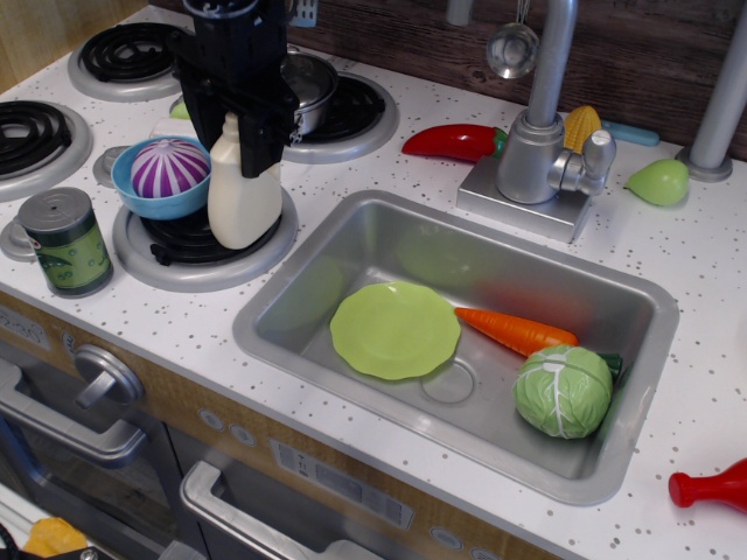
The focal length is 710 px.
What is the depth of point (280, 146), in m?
0.444
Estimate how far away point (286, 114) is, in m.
0.397
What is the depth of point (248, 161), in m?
0.435
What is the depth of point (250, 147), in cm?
42.1
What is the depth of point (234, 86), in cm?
39.8
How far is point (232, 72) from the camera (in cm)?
39.1
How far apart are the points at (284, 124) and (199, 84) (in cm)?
6.6
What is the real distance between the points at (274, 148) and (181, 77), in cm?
6.9
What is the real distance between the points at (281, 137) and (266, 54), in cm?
4.7
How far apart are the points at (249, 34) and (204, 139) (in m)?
0.097
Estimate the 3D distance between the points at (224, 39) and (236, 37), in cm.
0.7
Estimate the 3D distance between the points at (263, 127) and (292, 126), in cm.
1.7
